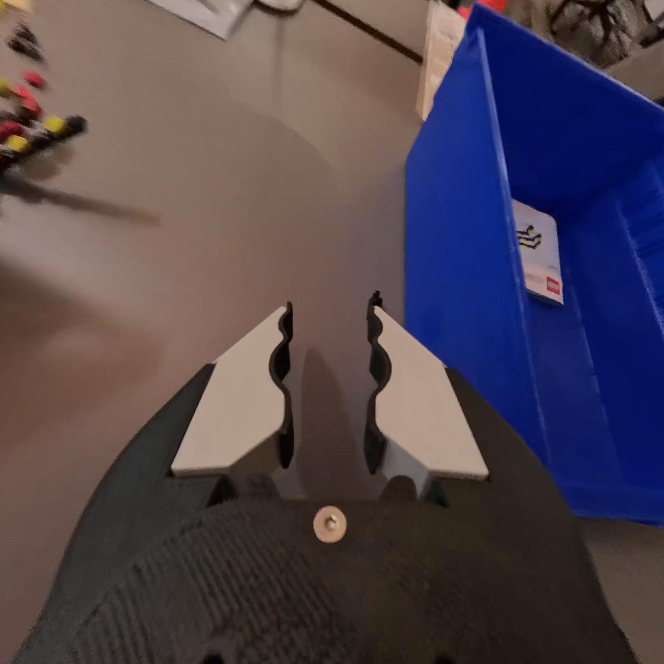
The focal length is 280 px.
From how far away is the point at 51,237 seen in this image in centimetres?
15.4

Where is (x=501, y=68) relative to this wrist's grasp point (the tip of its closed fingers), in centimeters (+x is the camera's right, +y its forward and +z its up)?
(12.4, 5.1, 17.8)

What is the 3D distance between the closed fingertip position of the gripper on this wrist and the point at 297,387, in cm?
5.4

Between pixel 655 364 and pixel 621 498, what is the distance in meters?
0.12

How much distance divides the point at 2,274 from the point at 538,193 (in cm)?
41.9

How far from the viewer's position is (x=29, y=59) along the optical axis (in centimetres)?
18.6

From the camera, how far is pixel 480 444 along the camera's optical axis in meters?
0.07

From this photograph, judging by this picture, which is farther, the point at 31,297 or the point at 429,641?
the point at 31,297

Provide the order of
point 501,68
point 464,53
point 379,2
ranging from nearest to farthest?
point 464,53
point 501,68
point 379,2

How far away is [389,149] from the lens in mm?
269

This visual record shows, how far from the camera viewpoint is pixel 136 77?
208 millimetres

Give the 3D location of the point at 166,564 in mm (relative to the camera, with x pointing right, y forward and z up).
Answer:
(-27, 45, -38)

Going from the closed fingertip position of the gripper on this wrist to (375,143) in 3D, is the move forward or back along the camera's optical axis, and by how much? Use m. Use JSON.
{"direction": "forward", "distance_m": 0.113}

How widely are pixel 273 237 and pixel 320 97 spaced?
0.17 metres

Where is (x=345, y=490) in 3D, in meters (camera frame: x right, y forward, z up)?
(0.008, 0.155, -0.088)

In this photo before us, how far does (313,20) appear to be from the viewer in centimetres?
30.4

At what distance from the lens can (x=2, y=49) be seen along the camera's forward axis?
183 mm

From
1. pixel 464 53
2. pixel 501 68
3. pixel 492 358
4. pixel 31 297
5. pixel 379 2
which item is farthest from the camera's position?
pixel 379 2

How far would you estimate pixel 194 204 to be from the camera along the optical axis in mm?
187

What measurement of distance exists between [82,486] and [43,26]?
0.31 m

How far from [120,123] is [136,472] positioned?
0.783ft

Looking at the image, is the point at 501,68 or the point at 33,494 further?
the point at 501,68

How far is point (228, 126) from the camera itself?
21.8 centimetres

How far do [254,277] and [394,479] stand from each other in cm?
15.3

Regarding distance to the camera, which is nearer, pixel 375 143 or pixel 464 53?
pixel 464 53

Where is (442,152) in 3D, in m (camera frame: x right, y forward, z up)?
(0.074, 0.188, 0.121)

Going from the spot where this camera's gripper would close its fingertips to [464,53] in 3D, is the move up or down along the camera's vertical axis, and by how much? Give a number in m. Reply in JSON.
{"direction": "up", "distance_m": 0.167}
